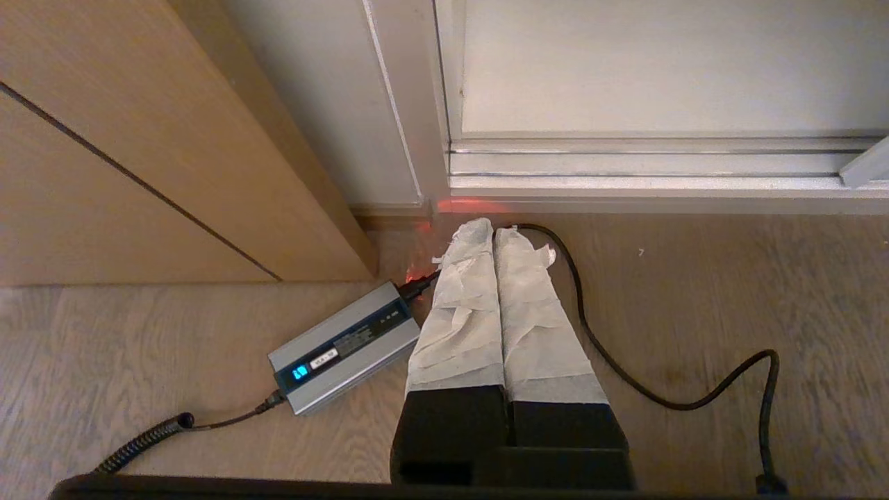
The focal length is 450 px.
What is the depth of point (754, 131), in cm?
72.8
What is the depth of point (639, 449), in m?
0.638
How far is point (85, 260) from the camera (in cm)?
66.6
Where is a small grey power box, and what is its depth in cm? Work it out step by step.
Position in the image: (362, 337)
Opposite edges: (279, 389), (409, 309)
Size in pixels = √((409 − 279)² + (389 − 309)²) = 153 px
Physical size ≈ 22.1 cm
Distance = focal length × physical size / size in pixels = 450 × 22.1 / 153 = 65.0 cm
